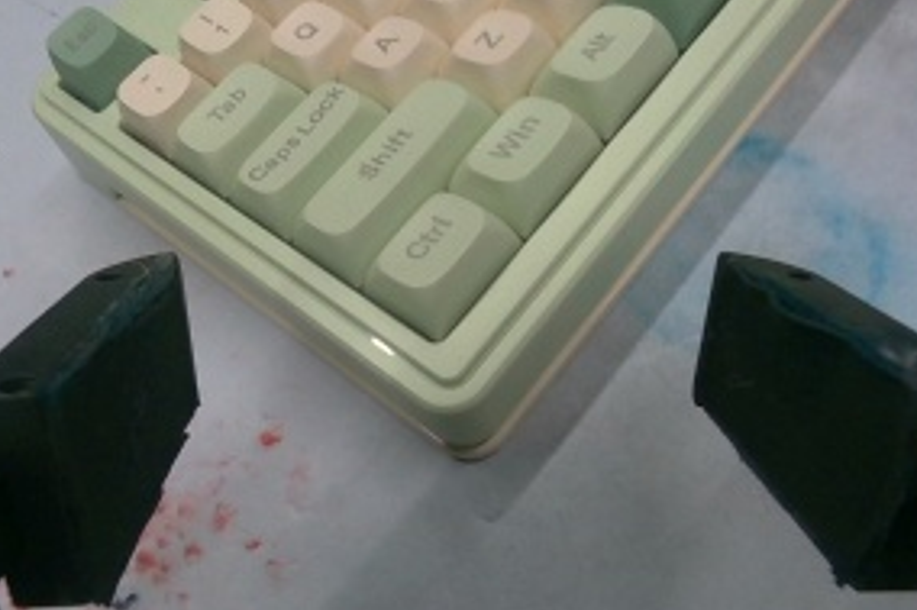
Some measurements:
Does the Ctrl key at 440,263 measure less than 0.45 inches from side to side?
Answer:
Nope
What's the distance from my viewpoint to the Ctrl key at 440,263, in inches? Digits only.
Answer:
4.4
